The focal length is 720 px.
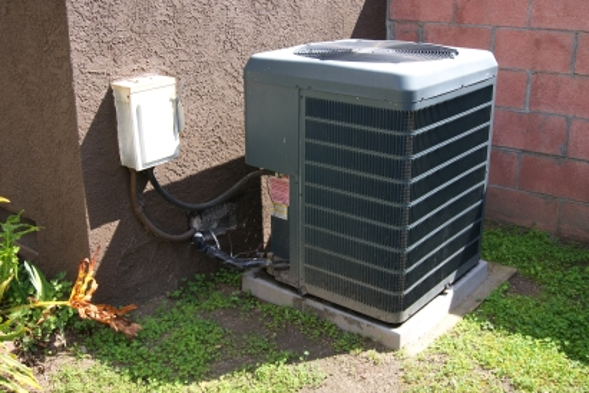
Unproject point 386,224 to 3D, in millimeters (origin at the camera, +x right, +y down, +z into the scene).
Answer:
(376, 114, 2971)

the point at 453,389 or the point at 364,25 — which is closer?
the point at 453,389

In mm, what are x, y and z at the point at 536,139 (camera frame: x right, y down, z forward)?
(1416, -332, 4235)

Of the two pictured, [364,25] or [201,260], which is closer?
[201,260]

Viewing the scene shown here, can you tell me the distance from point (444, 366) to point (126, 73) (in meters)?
1.85

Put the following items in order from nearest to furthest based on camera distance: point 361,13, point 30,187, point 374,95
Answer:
point 374,95 → point 30,187 → point 361,13

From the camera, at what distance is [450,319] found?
134 inches

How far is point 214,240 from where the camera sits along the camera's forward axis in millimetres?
3673

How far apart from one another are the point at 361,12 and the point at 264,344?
220 cm

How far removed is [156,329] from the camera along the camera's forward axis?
326 centimetres

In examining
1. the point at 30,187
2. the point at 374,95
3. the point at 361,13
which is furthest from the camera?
the point at 361,13

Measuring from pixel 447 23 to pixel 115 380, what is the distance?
2.86m

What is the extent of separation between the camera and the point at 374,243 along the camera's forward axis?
3038mm

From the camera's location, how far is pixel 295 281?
3.40 m

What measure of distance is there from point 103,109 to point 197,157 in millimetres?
590

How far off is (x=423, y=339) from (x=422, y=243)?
45cm

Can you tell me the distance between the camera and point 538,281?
3769mm

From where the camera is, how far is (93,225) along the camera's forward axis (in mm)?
3209

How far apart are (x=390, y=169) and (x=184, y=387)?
3.92ft

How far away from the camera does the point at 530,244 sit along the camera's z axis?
165 inches

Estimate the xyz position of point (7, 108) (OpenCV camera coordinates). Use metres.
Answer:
(-1.39, -0.43, 3.43)

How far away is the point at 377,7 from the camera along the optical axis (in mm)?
4523

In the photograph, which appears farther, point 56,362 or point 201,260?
point 201,260
